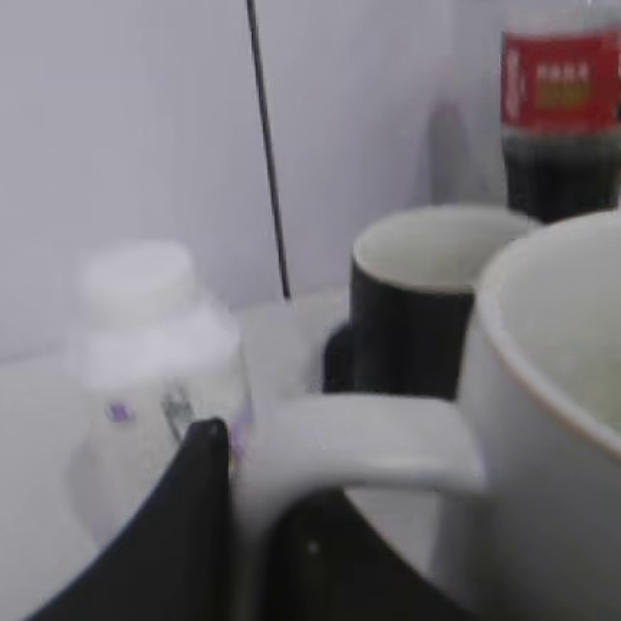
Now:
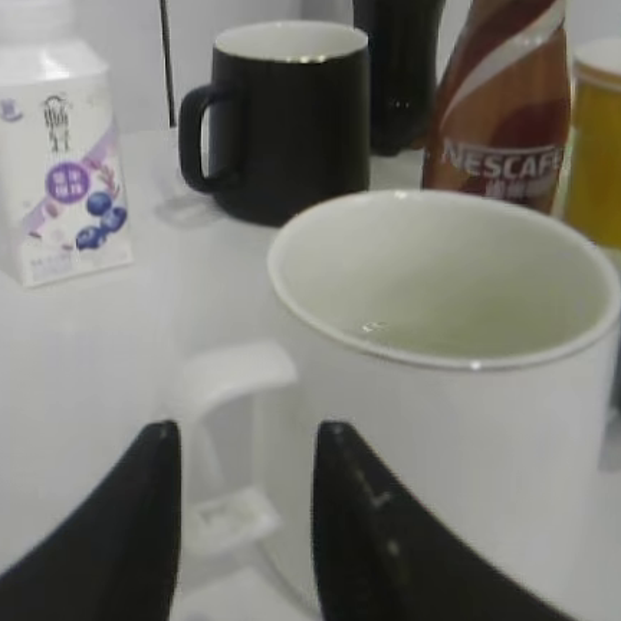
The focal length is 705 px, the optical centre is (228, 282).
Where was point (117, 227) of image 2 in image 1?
hidden
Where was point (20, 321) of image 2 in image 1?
out of view
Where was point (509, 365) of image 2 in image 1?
out of view
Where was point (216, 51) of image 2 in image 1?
[357, 269]
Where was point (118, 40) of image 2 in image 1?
[223, 216]
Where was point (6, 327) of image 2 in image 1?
out of view
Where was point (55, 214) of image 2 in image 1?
hidden
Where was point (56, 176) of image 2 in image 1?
hidden
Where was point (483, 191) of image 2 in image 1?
out of view
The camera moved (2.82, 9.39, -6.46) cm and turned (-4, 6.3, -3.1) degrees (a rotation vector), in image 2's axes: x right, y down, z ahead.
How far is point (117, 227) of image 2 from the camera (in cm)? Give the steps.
In image 1: hidden, so can't triangulate
Estimated depth ≈ 33.3 cm
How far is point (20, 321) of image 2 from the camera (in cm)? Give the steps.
In image 1: out of view, so can't triangulate
Estimated depth ≈ 30.6 cm
